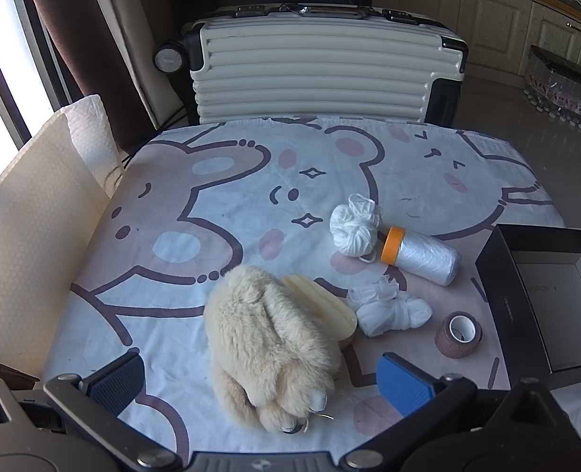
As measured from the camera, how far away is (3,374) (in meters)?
0.272

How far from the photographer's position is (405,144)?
559 mm

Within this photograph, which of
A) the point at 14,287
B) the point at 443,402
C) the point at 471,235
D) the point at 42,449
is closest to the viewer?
the point at 42,449

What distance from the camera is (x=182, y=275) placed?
39.1 centimetres

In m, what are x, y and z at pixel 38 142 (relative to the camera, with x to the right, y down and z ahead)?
(-0.342, -0.142, 0.387)

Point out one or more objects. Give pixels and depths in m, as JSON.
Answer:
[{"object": "foam sheet", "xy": [6, 250], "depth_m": 0.317}, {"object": "knotted white cloth", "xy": [388, 312], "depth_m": 0.315}, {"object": "white yarn ball", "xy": [355, 224], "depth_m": 0.386}, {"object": "brown tape roll", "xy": [458, 334], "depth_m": 0.319}, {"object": "cream plush toy", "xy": [270, 349], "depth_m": 0.258}]

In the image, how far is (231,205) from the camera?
46.4 centimetres

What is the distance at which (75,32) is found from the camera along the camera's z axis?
1.303ft

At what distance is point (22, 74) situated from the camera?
16.54 inches

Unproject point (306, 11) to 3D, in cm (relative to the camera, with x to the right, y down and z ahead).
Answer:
(3.5, -38.5, 51.4)

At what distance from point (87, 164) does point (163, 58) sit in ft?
0.714

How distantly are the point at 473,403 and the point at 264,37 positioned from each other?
0.562m

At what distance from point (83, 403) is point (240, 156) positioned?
502 mm

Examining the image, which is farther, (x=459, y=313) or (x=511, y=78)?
(x=511, y=78)

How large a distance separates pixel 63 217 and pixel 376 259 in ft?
1.359

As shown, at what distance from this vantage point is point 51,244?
1.266ft

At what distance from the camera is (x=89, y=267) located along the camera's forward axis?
41.4 centimetres

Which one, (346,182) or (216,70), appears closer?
(346,182)
